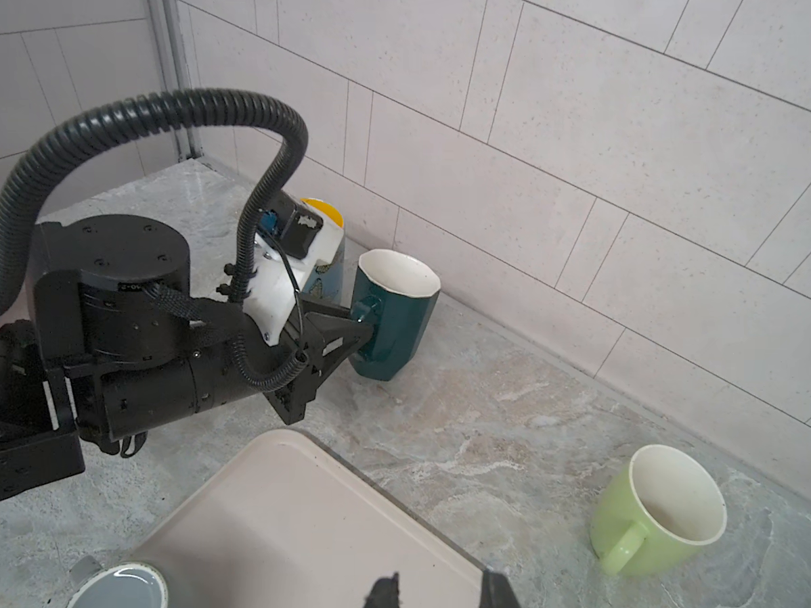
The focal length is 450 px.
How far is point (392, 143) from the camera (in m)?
0.586
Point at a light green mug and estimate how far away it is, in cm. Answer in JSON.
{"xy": [645, 523], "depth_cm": 35.6}
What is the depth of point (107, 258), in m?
0.216
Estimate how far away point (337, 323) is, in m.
0.368
